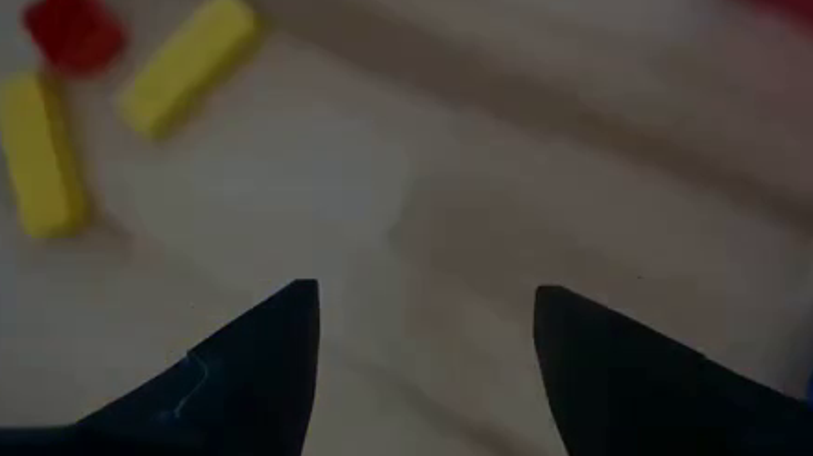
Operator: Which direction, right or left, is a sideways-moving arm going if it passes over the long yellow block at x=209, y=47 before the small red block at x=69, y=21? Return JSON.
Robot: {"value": "left"}
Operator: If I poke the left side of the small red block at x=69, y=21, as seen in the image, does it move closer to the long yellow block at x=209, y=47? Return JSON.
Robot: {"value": "yes"}
